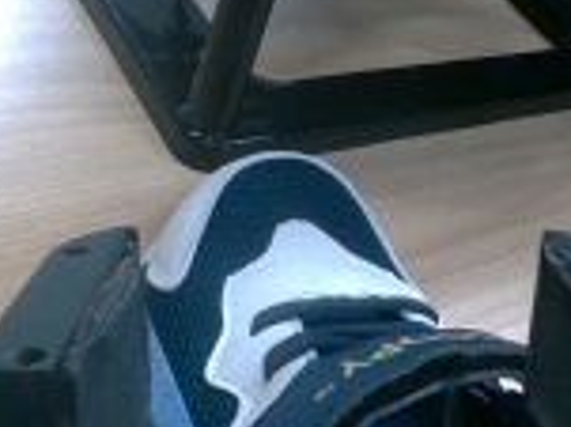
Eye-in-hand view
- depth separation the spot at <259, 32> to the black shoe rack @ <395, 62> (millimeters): 112
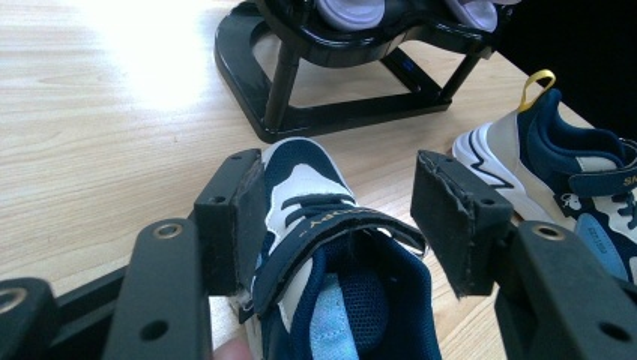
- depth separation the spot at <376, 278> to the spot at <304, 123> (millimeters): 137
